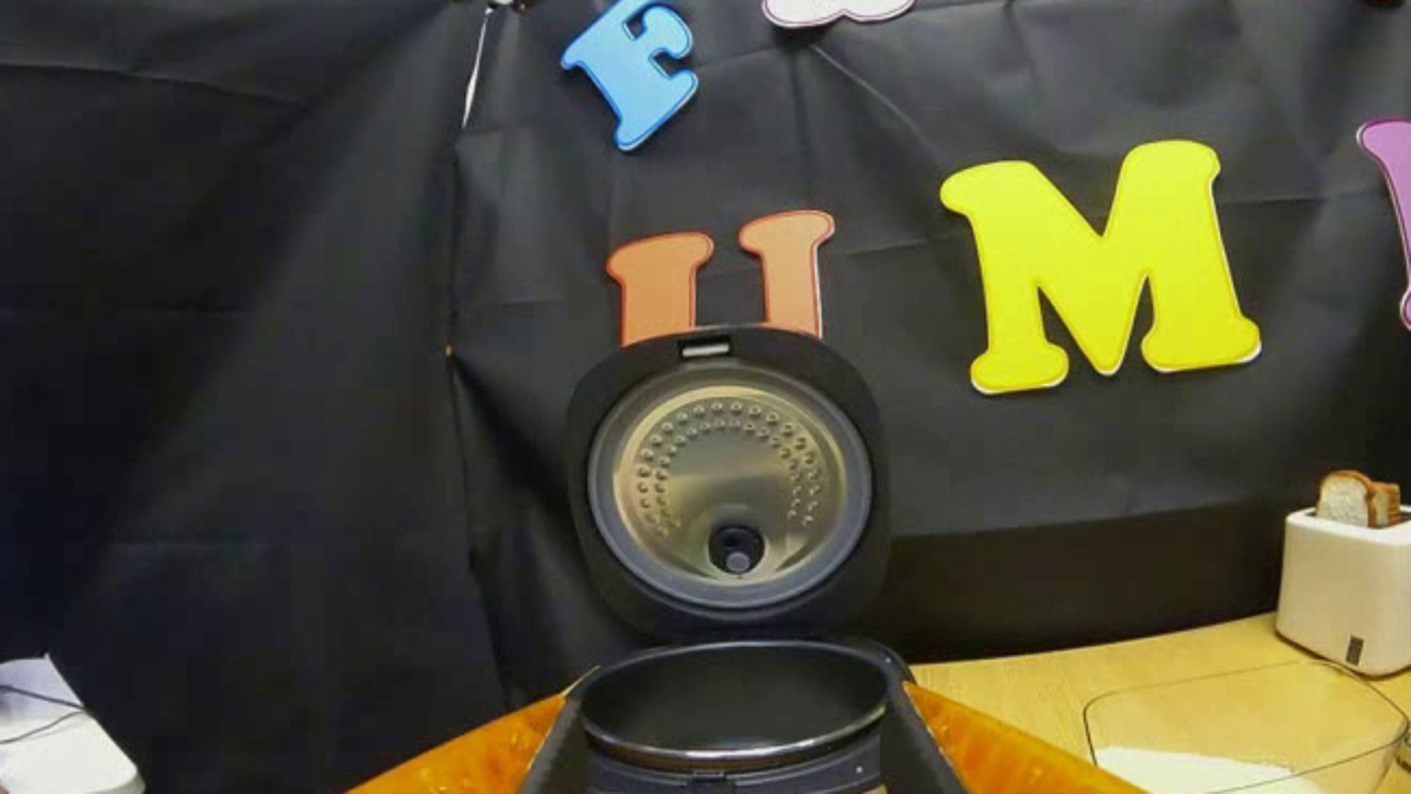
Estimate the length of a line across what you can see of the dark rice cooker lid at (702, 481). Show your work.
True span ~ 21.4 cm
Edges: (572, 487), (883, 474)
Apparent span = sqrt((883 - 572)**2 + (487 - 474)**2) = 311 px
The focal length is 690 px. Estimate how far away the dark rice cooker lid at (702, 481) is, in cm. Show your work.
Distance = focal length * true span / apparent span = 690 * 21.4 / 311 = 47.5 cm
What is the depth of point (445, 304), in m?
1.002
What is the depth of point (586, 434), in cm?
45.8
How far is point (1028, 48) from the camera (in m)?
0.696
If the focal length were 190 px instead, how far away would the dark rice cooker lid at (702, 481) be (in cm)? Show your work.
Distance = focal length * true span / apparent span = 190 * 21.4 / 311 = 13.1 cm
